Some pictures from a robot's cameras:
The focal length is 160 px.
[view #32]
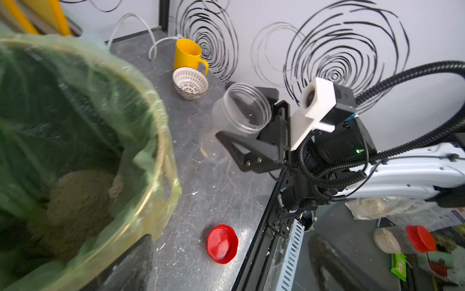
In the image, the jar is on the right.
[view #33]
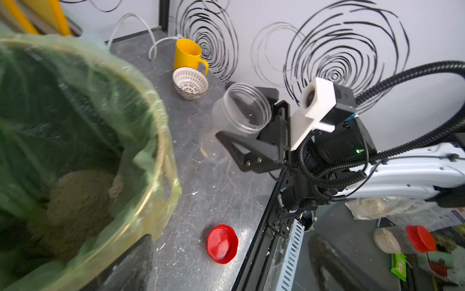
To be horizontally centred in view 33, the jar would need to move left.
